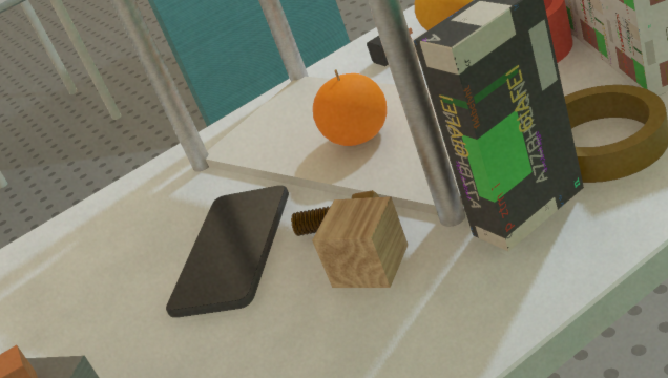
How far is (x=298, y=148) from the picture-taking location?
0.82 meters

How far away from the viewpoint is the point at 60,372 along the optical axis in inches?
20.09

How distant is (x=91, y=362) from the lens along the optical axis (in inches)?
26.43

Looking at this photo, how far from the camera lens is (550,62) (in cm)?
59.0

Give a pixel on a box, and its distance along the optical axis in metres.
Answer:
[502,111], 0.575 metres

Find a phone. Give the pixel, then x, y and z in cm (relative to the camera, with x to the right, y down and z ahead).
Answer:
[229,253], at (-8.5, 5.2, 71.7)

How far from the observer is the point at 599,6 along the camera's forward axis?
29.43 inches

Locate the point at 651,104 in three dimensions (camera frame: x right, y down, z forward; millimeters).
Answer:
(242, -64, 667)

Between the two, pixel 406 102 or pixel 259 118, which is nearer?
pixel 406 102

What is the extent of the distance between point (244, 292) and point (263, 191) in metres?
0.14

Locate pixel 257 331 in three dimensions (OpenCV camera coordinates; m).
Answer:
(-0.055, 0.103, 0.638)

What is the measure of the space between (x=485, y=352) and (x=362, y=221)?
5.19 inches

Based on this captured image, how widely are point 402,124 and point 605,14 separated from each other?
7.77 inches

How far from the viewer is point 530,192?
0.61 metres

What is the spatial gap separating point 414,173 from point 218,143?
244 mm

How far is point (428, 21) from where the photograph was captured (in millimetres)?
915

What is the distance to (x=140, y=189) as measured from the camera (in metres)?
0.88
